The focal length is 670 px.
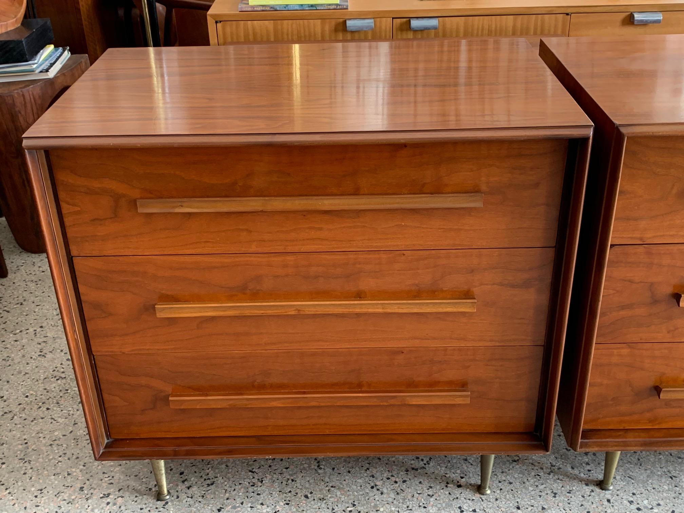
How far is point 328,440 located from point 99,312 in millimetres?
489

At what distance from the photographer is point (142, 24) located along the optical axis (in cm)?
293

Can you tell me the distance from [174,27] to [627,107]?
275 cm

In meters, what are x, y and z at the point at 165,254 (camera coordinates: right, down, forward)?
(-0.29, 0.00, 1.10)

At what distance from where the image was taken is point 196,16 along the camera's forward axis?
3045 millimetres

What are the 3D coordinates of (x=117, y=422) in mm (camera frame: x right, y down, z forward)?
(-425, 315, 1263)

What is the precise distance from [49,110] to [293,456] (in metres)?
0.75

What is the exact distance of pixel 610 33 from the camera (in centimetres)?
210

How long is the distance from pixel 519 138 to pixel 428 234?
0.21 meters

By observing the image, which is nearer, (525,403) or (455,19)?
(525,403)

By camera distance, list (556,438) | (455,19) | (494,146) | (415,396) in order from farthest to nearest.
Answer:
(455,19) > (556,438) > (415,396) > (494,146)

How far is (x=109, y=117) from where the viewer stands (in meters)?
1.04

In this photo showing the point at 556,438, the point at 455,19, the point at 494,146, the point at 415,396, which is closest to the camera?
the point at 494,146

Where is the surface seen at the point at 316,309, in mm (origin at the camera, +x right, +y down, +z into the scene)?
(-43, 92, 1145)

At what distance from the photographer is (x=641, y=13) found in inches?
81.0

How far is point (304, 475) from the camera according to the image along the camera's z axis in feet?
4.67

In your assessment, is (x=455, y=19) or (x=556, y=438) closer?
(x=556, y=438)

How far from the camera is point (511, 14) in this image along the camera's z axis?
205cm

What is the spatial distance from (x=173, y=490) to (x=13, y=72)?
140cm

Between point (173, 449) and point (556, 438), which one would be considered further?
point (556, 438)

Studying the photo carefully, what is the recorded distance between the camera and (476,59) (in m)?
1.31

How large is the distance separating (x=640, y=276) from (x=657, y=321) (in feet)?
0.34

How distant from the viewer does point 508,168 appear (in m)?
1.02
